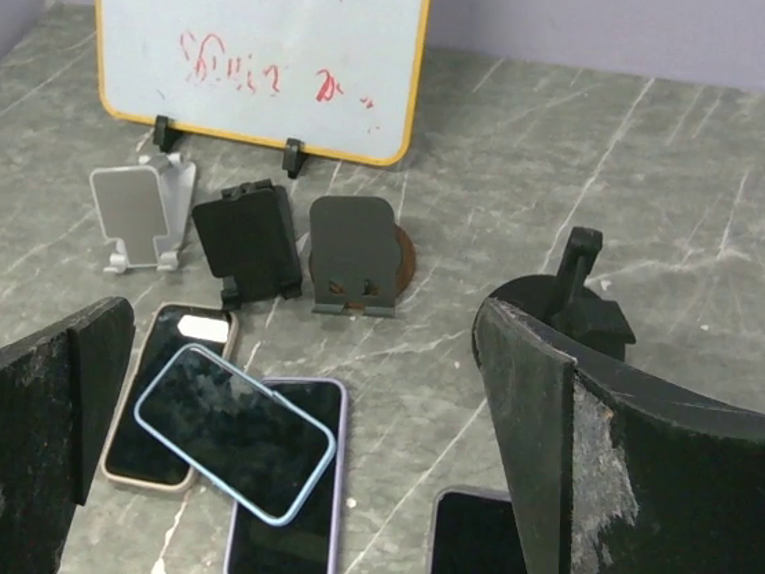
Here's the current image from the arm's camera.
Width of the blue-edged phone please. In inches, please. Roughly is fine. 3
Please check if the black phone stand at (357,253)'s width goes beyond 1 inch. Yes
Can you tell how far the blue-edged phone is from the camera? In inches, please. Roughly is fine. 17
